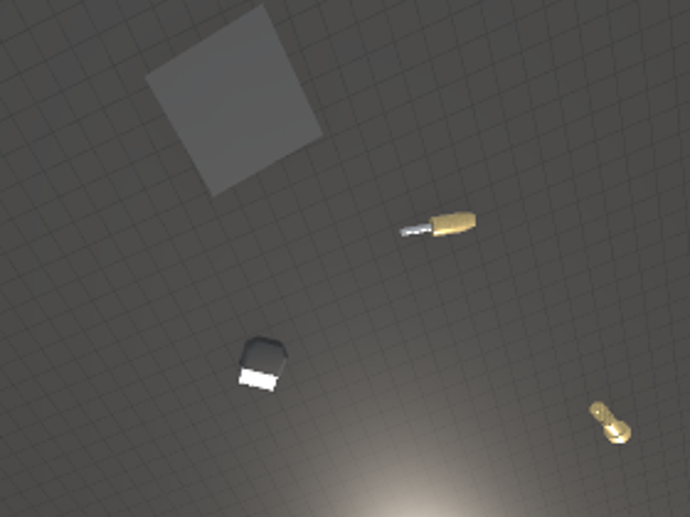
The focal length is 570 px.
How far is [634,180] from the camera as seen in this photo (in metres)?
0.372

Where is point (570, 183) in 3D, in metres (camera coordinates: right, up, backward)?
(0.127, 0.040, -0.365)

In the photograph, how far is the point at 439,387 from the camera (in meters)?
0.393

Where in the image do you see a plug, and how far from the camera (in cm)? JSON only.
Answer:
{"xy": [444, 225], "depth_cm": 34.7}

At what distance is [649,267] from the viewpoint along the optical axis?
0.392m

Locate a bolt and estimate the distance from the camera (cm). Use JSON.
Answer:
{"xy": [609, 424], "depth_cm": 41.1}

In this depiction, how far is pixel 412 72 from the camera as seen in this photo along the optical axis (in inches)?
13.01

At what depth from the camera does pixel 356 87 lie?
327 millimetres

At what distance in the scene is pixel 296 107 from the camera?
1.052 ft

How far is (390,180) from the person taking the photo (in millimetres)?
345

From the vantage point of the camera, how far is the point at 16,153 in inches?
11.92

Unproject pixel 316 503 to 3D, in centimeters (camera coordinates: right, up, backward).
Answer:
(-2.3, -18.4, -40.6)

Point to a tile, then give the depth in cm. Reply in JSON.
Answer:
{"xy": [235, 102], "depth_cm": 31.4}
